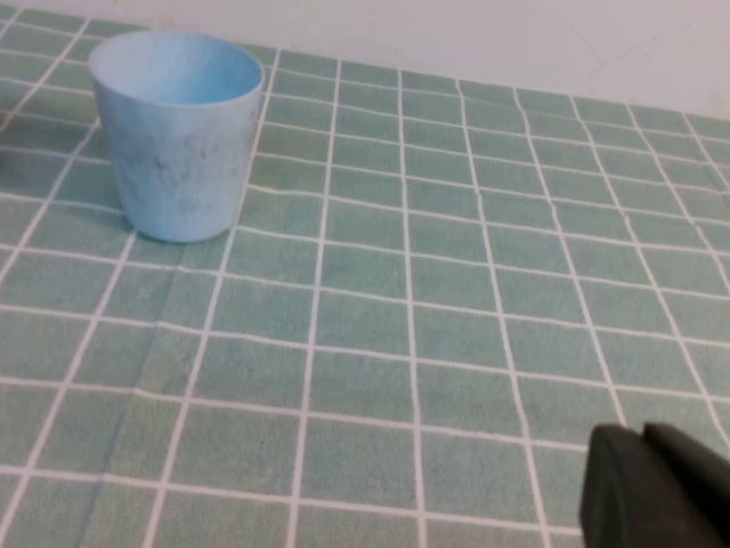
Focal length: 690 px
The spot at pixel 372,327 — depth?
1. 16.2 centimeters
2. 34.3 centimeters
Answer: 2
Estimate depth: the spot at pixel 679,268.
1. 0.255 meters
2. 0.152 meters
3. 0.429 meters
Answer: 3
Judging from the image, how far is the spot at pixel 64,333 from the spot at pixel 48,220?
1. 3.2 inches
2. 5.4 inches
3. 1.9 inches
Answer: 1
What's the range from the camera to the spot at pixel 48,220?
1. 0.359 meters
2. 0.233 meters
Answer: 1
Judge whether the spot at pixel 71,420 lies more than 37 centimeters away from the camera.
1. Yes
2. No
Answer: 2
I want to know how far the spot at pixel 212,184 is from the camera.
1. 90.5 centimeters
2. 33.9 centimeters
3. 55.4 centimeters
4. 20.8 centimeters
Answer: 2
